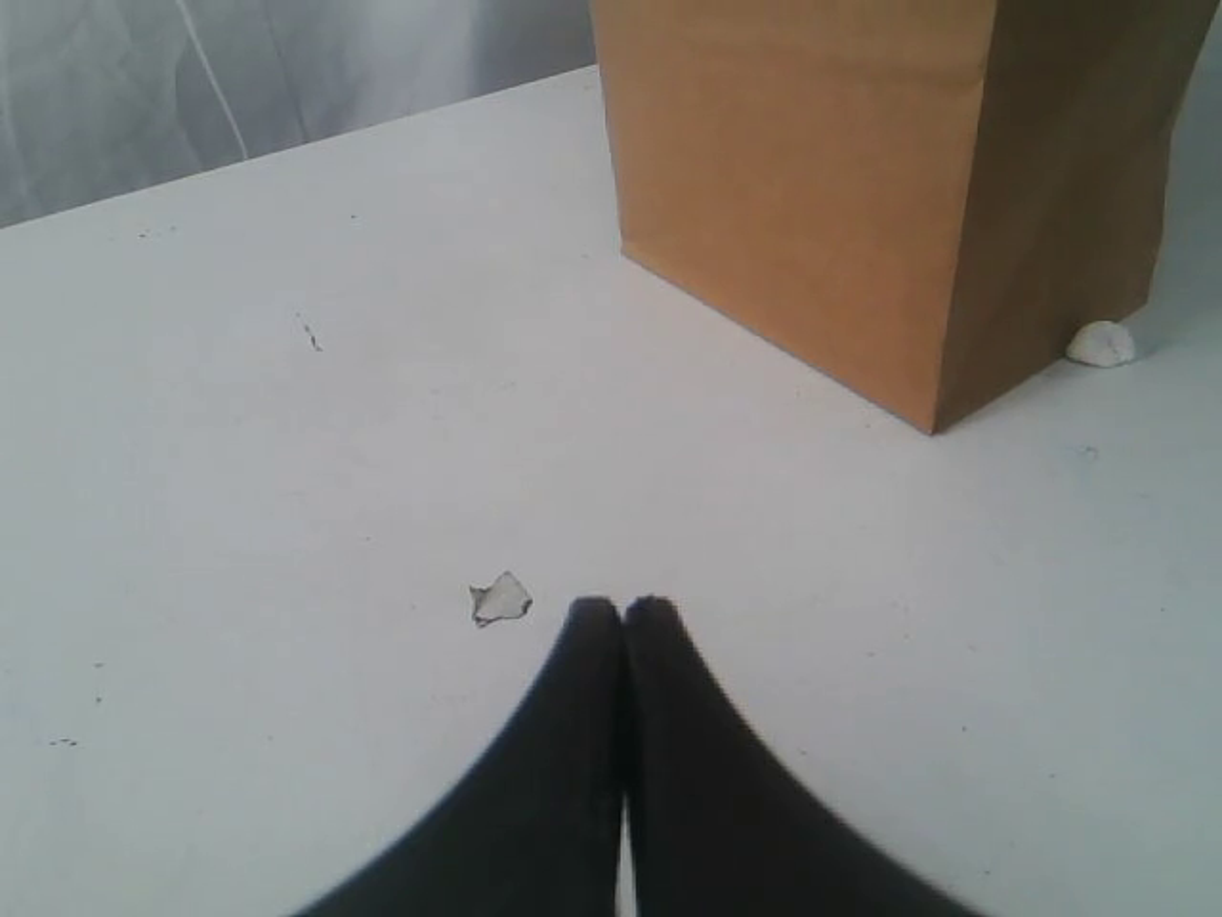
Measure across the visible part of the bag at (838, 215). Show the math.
Actual size ≈ 23.5 cm
Endpoints: (621, 215), (1161, 215)
Apparent size = 1161 - 621 = 540 px
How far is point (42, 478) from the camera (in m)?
0.412
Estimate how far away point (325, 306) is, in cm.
50.2
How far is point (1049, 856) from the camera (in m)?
0.233
